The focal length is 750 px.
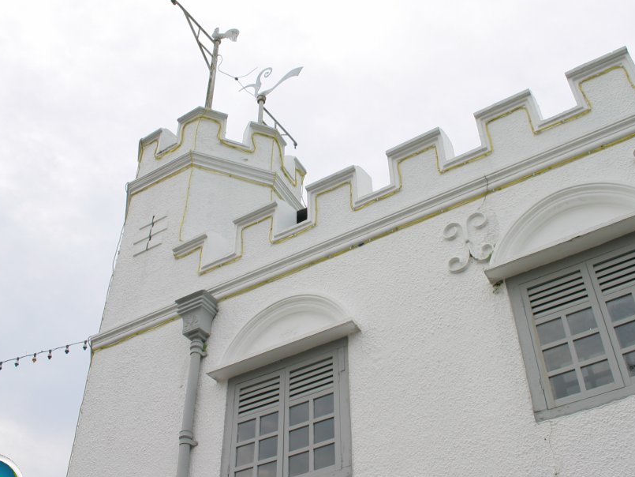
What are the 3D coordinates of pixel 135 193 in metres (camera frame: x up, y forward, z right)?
(0.59, 9.81, -2.35)

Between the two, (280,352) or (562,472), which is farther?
(280,352)

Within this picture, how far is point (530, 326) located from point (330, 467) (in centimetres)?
180

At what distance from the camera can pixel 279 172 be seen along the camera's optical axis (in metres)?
10.0

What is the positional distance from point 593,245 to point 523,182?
0.95 m

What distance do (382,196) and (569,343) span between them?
8.12 ft

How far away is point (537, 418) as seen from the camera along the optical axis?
4.91 meters

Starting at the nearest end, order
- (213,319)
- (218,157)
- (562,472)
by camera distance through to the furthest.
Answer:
(562,472)
(213,319)
(218,157)

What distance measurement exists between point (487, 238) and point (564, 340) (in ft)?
3.87

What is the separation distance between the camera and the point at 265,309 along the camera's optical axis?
6953mm

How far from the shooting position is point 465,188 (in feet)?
21.4

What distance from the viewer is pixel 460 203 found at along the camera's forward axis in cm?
649

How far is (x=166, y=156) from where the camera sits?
390 inches

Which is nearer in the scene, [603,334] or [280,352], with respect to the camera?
[603,334]

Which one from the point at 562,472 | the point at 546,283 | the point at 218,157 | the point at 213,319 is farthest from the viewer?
the point at 218,157

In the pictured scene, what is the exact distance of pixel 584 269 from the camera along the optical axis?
5.49 meters

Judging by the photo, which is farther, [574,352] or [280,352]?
[280,352]

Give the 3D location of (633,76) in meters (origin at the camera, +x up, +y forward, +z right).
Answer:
(1.38, 6.35, 2.69)

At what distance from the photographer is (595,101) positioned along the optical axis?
21.0ft

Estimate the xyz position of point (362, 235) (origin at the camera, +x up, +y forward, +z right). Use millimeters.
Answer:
(25, 6904, 413)

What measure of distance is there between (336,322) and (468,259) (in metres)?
1.22

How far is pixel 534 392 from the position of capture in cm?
504

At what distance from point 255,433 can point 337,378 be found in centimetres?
82
